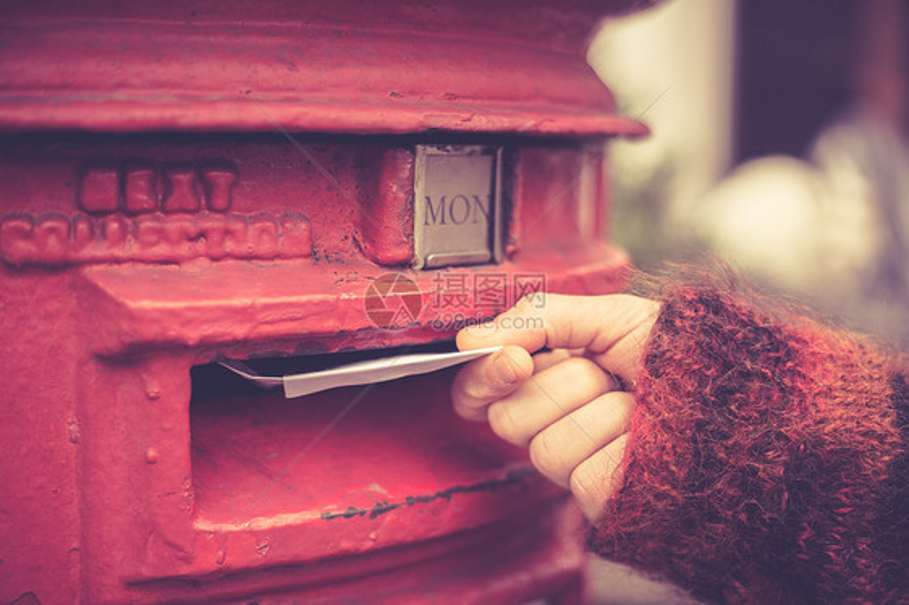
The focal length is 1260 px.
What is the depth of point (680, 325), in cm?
63.5
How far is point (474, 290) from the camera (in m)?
0.637
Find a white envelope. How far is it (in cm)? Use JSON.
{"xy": [359, 372], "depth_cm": 59.3}
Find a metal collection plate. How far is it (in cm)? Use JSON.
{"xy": [456, 206], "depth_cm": 64.3}
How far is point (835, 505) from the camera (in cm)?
62.4
